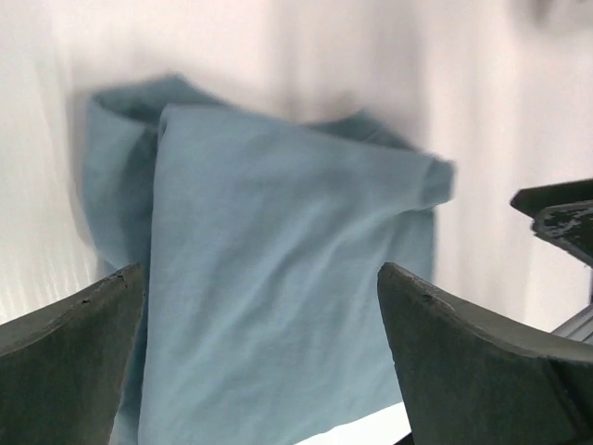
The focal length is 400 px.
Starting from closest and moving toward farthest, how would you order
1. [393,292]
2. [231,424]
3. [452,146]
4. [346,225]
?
[393,292] → [231,424] → [346,225] → [452,146]

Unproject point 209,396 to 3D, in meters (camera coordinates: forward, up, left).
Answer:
(0.226, -0.100, 0.050)

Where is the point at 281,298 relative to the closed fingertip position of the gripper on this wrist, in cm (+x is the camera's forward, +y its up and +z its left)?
(10.7, -3.0, -0.4)

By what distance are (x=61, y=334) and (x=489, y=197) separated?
444 mm

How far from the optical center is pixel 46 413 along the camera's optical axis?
7.8 cm

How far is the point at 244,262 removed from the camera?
0.238 meters

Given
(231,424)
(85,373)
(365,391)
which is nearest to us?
(85,373)

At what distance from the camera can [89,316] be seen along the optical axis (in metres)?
0.097

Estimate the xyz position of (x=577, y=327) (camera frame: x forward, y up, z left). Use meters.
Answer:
(0.637, -0.160, -0.426)

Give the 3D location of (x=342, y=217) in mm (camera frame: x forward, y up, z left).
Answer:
(280, 4, -31)

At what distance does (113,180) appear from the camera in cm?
20.8

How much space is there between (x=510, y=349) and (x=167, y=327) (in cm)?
17.1

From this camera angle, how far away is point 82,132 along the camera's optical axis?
202 millimetres

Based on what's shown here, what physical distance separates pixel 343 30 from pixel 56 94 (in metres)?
0.202

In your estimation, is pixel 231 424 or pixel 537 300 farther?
pixel 537 300

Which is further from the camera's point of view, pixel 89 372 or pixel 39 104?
pixel 39 104

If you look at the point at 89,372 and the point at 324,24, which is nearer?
the point at 89,372

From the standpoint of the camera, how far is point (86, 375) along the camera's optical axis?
9.6 cm

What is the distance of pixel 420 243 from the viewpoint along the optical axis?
336mm

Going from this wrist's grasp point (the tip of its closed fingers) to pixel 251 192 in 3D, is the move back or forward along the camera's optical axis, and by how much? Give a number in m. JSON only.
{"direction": "forward", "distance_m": 0.091}

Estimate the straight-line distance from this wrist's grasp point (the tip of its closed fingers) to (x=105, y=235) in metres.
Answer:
0.111

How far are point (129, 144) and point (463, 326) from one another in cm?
18.0

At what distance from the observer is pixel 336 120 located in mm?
303

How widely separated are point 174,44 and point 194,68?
1.7 centimetres

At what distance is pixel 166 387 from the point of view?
0.684ft

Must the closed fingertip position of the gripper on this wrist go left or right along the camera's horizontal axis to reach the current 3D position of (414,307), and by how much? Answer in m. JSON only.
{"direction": "right", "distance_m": 0.047}

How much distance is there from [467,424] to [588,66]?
61.2cm
